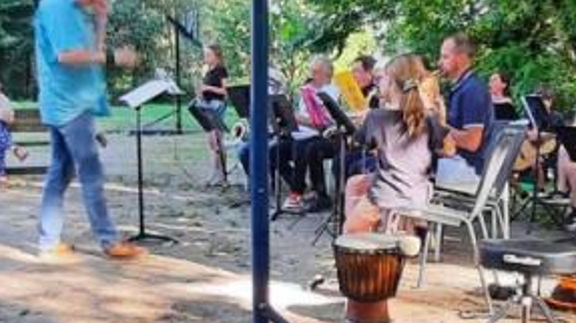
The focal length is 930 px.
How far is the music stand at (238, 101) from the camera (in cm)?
931.2
